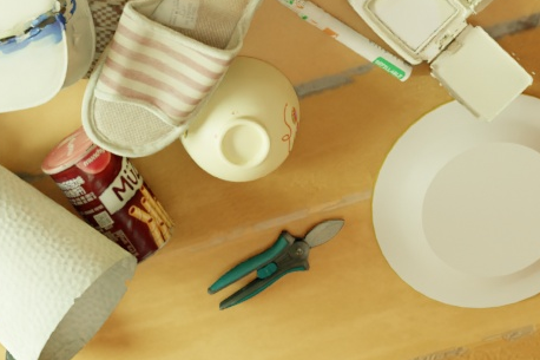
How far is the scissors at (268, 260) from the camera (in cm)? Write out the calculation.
Edges: (219, 307), (341, 218)
Actual size parallel to the image plane ≈ 14.8 cm
Size in pixels = √((341 − 219)² + (307 − 218)²) = 151 px
Focal length ≈ 1080 px
Depth = focal length × actual size / size in pixels = 1080 × 14.8 / 151 = 105.9 cm
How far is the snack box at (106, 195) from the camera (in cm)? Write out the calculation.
Edges: (59, 143), (162, 246)
Actual size parallel to the image plane ≈ 13.5 cm
Size in pixels = √((162 − 59)² + (246 − 143)²) = 146 px
Depth = focal length × actual size / size in pixels = 1080 × 13.5 / 146 = 99.9 cm
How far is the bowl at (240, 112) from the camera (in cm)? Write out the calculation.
Edges: (283, 74), (210, 175)
Actual size parallel to the image plane ≈ 11.4 cm
Size in pixels = √((283 − 210)² + (175 − 74)²) = 125 px
Depth = focal length × actual size / size in pixels = 1080 × 11.4 / 125 = 98.5 cm
